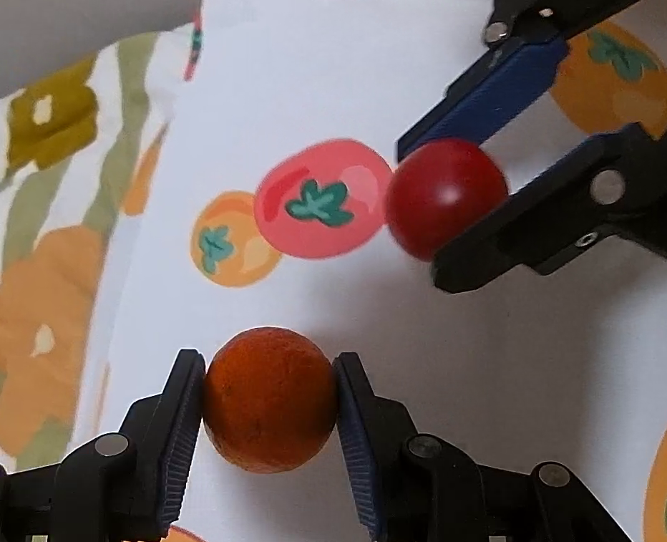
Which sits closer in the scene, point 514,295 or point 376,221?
point 514,295

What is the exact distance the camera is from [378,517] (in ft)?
0.233

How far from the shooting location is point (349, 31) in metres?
0.223

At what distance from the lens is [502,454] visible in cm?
13.8

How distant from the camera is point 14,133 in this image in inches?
22.24

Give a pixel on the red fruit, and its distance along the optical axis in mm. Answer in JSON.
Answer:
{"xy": [448, 196], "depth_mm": 105}

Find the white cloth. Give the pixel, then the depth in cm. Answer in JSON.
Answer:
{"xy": [487, 386], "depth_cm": 14.8}

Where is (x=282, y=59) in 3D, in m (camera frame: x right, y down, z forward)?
(-0.026, -0.120, 0.229)

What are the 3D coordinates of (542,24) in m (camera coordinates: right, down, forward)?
(0.059, -0.064, 0.096)

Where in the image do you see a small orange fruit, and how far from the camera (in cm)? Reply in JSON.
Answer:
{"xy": [270, 407], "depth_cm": 10.1}

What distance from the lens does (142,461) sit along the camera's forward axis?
0.234ft

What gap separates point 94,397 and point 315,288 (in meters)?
0.125

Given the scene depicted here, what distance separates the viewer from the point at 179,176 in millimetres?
218

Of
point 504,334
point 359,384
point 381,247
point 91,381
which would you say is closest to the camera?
point 359,384

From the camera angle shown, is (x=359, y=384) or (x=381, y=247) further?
(x=381, y=247)

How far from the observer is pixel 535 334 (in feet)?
0.492

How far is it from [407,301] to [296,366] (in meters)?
0.071

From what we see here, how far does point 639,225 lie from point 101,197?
520mm

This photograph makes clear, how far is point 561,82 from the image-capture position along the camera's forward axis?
18.1 centimetres

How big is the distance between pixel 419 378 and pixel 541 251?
0.263 ft
